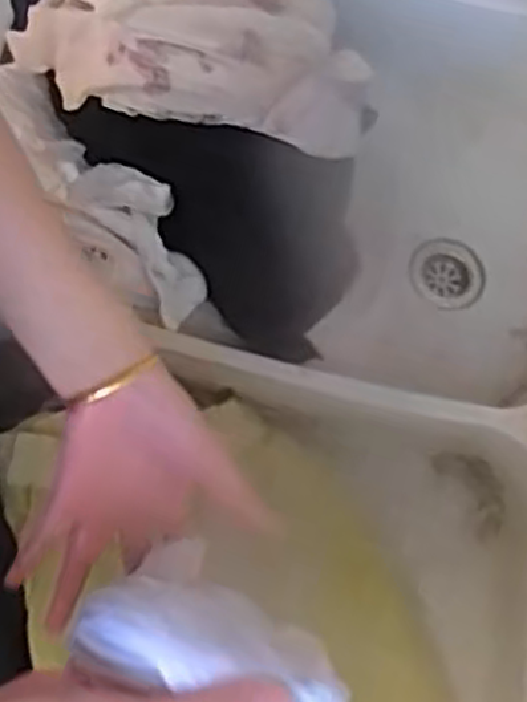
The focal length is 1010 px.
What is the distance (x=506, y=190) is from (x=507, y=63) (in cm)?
11.1

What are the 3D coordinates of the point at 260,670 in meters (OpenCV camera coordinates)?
(-0.002, 0.125, 0.421)

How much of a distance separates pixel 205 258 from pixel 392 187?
221 millimetres

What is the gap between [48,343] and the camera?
0.517 meters

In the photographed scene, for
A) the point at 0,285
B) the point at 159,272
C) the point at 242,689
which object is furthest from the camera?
the point at 159,272

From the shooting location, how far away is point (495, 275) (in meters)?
0.876

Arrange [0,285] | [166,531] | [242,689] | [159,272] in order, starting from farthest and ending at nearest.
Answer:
[159,272] → [166,531] → [0,285] → [242,689]

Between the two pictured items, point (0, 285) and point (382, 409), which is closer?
point (0, 285)

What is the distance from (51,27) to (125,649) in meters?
0.440

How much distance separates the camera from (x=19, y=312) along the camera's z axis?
0.509 metres

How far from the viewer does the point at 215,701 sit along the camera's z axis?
411mm

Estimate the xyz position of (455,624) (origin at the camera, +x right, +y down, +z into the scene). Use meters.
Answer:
(0.137, 0.195, 0.783)

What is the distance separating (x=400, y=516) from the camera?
0.795 metres

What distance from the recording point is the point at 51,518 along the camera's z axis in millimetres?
549

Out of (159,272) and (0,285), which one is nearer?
(0,285)

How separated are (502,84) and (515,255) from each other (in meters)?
0.148

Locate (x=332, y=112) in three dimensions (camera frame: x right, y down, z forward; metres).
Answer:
(0.055, -0.192, 0.799)

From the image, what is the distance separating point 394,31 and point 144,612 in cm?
56.6

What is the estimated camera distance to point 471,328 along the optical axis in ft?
2.826

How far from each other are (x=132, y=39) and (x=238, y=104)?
10.4cm

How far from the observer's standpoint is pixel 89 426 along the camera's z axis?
53.3 centimetres

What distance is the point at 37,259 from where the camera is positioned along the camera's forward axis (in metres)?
0.510
